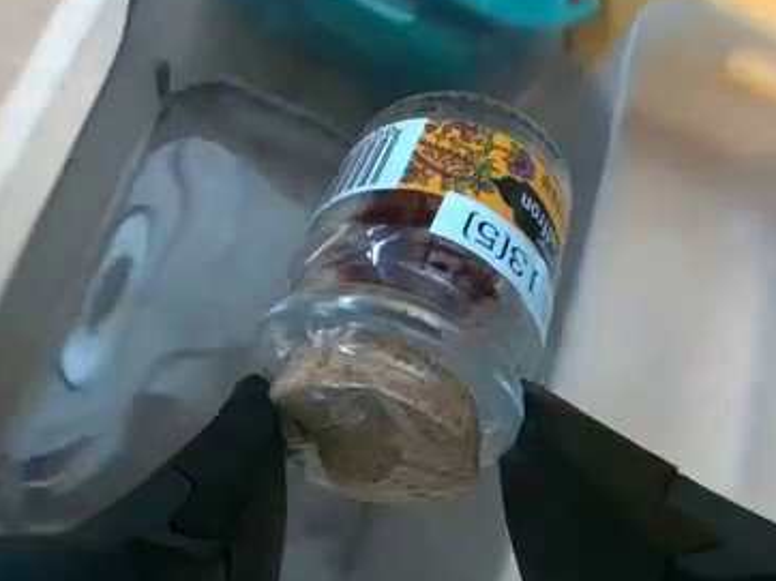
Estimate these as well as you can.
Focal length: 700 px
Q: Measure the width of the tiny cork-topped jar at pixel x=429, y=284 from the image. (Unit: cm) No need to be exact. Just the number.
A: 4
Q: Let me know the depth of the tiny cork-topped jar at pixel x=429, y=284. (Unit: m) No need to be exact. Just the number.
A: 0.09
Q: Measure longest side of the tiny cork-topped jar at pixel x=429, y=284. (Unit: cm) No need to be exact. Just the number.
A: 6
